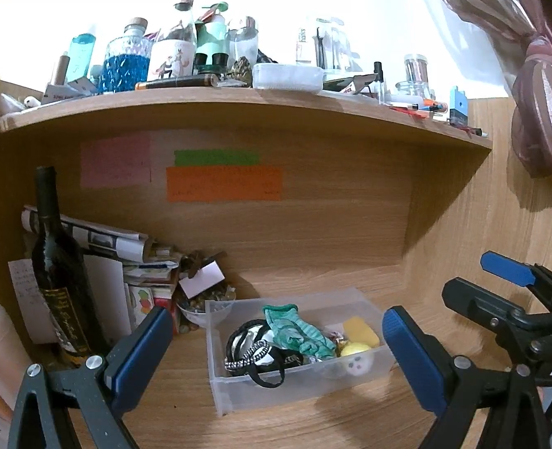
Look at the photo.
From the camera's point of view, which is nearer: pixel (x=347, y=419) or pixel (x=179, y=242)?
pixel (x=347, y=419)
Does pixel (x=185, y=339) lie farther from the camera than pixel (x=351, y=168)?
no
In this picture, how far from the camera is pixel (x=366, y=228)?
53.6 cm
Pixel (x=427, y=80) is further than pixel (x=159, y=387) by how much?
13.6 cm
Calculate the distance from pixel (x=179, y=242) to pixel (x=185, y=339).
17.6 cm
Length of the straight line joining pixel (x=347, y=419) and pixel (x=366, y=228)?
39.5 cm
